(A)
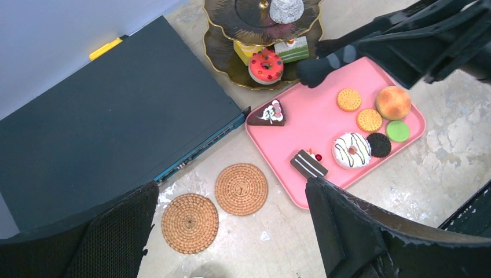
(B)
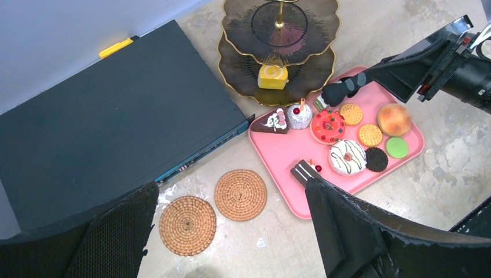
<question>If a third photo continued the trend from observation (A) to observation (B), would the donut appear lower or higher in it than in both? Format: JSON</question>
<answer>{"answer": "lower"}</answer>
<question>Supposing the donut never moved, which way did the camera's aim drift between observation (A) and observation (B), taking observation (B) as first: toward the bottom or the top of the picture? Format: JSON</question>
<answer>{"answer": "the bottom"}</answer>
